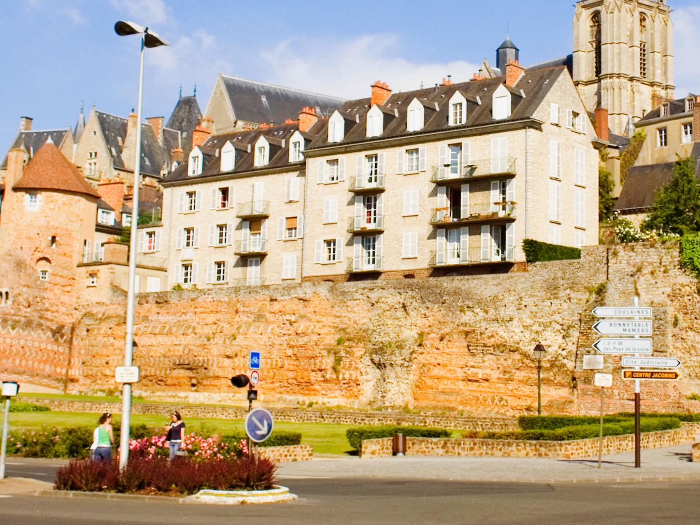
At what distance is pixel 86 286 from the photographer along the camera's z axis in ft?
221

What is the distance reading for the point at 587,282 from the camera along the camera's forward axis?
48228mm

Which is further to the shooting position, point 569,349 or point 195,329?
point 195,329

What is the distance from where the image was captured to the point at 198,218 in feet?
224

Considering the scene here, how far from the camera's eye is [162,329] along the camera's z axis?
5882 centimetres

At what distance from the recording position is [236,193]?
218 ft

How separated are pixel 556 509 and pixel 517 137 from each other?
37.8 metres

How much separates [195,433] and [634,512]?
1553 centimetres

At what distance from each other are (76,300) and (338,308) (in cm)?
2027

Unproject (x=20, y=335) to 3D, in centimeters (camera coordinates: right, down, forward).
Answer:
(-1767, 385, 6354)

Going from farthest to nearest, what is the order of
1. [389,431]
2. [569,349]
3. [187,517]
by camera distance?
[569,349] → [389,431] → [187,517]

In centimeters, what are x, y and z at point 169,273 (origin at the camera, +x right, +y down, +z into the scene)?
(-1056, 63, 6842)

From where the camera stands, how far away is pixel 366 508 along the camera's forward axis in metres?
18.7

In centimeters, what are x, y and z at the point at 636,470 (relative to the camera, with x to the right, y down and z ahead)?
(650, 472, 2570)

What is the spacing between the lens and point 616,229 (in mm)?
62095

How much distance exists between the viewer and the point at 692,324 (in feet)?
153

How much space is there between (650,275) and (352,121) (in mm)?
21737

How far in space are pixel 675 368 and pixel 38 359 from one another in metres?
44.5

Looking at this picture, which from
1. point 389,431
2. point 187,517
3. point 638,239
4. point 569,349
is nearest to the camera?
point 187,517

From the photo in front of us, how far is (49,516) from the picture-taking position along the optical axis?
57.3ft

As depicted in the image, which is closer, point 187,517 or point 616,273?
point 187,517

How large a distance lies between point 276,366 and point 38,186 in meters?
21.8

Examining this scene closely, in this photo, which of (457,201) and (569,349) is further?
(457,201)
